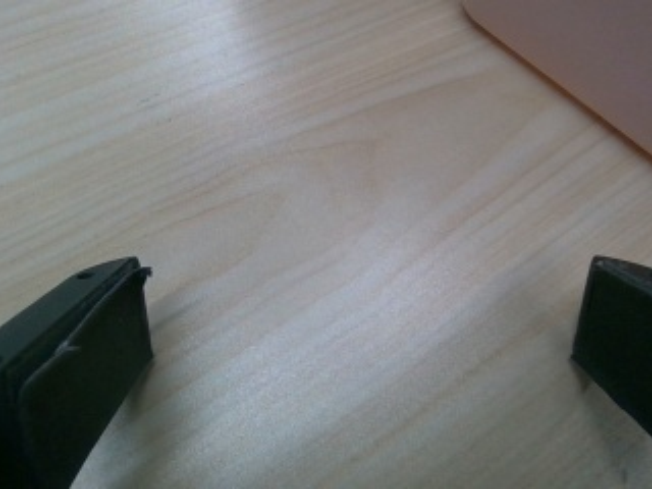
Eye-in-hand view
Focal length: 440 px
Range to the point at x=1, y=227 in centimetres? Roughly is fine. Tell me briefly.
Looks like 11 cm.
What is the distance between the camera and the point at x=542, y=88 in centimetres? Roughly is fine. Tell me briefly.
Roughly 14 cm from the viewpoint.
Which is closer: the point at x=626, y=335, the point at x=396, y=41? Tell me briefly.
The point at x=626, y=335, by the look of it.
What is the true 3D distance from the point at x=15, y=247 to the point at x=542, y=88 in centimetres? Roughly is fine. Tell me briefly.
15 cm or so.
